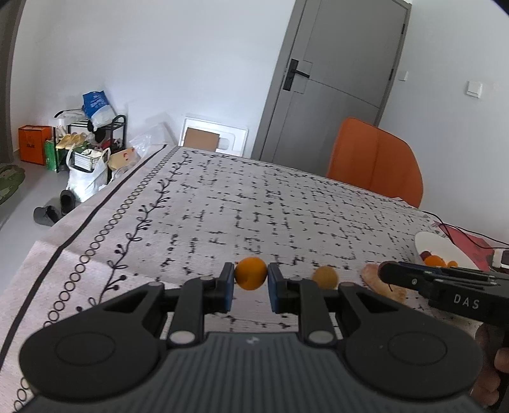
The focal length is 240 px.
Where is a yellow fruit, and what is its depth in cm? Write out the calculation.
Position in the image: (251, 270)
Opposite edges: (251, 257), (251, 290)
Size in pixels = 290 − 257 = 33 px
Physical size ≈ 2.1 cm
Depth = focal length × physical size / size in pixels = 240 × 2.1 / 33 = 15.3 cm
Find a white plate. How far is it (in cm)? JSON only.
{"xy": [426, 241], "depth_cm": 32.6}
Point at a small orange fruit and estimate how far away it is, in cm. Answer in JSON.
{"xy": [433, 260], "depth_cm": 27.0}
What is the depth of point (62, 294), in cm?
13.7
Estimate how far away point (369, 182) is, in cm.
79.7
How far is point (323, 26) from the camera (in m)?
1.200
